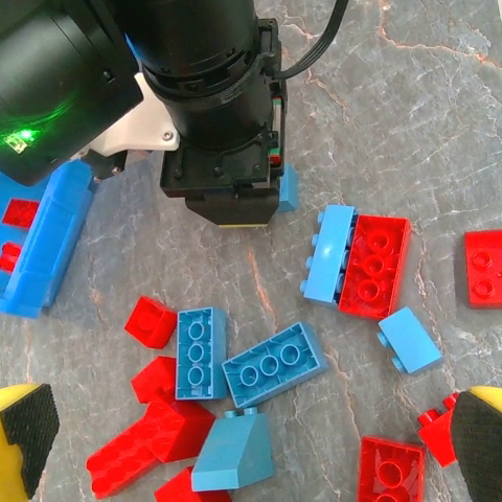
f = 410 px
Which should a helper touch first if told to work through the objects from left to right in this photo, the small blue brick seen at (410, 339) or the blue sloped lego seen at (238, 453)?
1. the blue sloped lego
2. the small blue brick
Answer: 1
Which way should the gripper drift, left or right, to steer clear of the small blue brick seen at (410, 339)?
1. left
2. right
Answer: 1
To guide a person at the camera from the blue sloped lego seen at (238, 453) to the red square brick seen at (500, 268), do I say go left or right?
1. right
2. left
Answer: 1
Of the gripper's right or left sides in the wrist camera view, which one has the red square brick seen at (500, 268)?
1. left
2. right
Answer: 2
